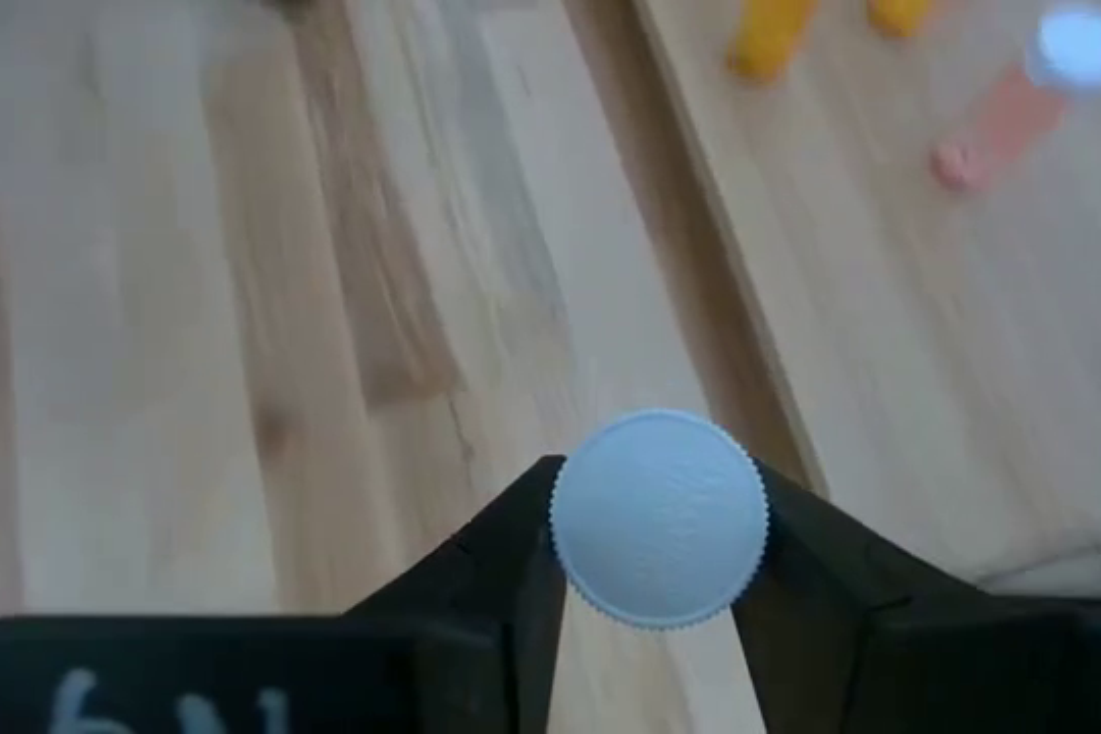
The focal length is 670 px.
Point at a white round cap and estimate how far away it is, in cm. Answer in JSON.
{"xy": [657, 498], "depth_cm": 8.0}
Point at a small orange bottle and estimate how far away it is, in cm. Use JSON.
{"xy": [1073, 62], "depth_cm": 19.4}
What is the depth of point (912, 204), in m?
0.245
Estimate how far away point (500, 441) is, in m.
0.259
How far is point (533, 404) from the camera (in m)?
0.264
